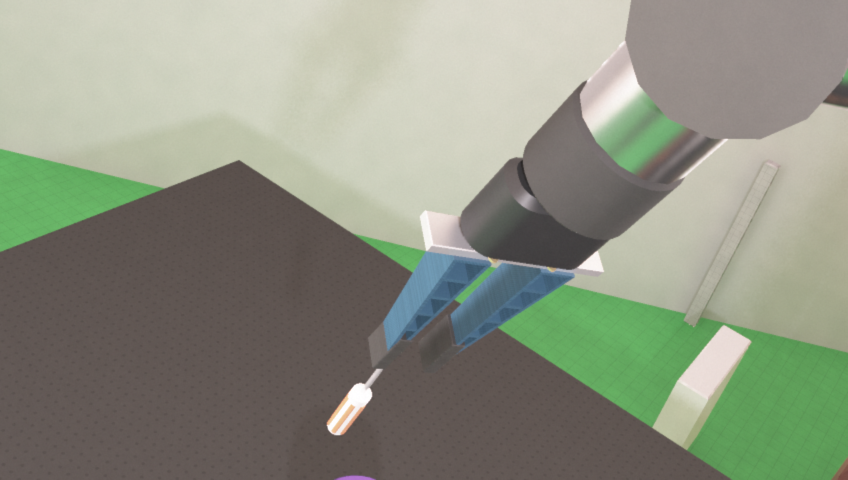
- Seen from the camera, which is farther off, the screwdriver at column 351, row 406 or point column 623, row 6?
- Point column 623, row 6.
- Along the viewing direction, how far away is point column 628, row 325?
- 2.93 metres.
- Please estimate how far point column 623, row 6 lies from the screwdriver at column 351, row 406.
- 2.14 metres
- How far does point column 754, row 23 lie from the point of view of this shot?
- Estimated at 0.30 metres.
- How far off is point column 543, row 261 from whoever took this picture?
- 0.44 metres from the camera.
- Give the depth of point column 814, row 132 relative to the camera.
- That's 2.67 metres.
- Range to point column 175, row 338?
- That's 1.05 metres.
